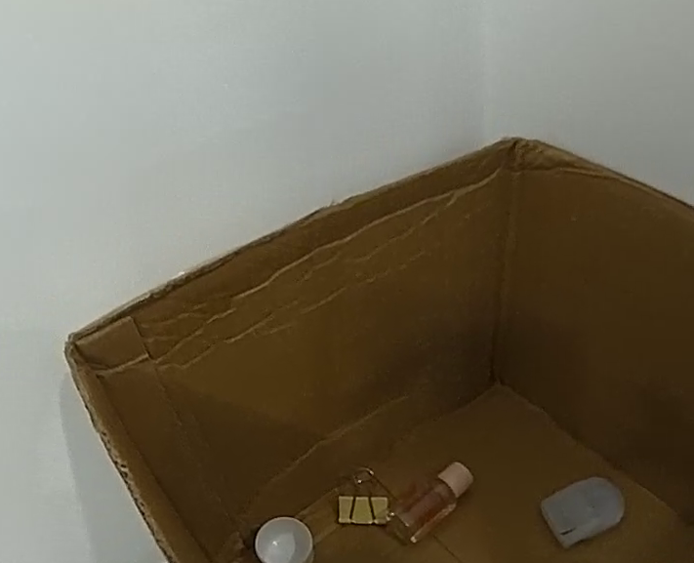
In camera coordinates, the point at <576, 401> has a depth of 39.2 cm.
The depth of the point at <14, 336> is 24.4 cm.
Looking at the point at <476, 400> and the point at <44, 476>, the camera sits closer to the point at <44, 476>.
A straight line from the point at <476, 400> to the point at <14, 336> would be 33.0 cm long.
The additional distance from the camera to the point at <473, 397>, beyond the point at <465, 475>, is 7.7 cm.
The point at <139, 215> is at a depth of 26.1 cm.
